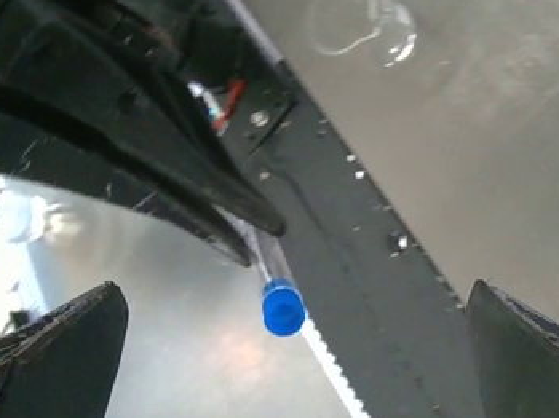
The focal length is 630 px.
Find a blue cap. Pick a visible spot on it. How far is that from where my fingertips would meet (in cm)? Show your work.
Where the fingertips would meet: at (295, 300), depth ≈ 14.9 cm
Blue cap: at (285, 313), depth ≈ 19.0 cm
Forward = object depth - fingertip depth = 19.0 - 14.9 = 4.1 cm
Right of the fingertips ≈ -0.4 cm
Down from the fingertips ≈ 0.9 cm
Straight-line distance = sqrt(forward^2 + right^2 + down^2) = sqrt(4.1^2 + (-0.4)^2 + 0.9^2) = 4.2 cm
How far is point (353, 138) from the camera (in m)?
0.513
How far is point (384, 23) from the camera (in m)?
0.500
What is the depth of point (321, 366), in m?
0.515
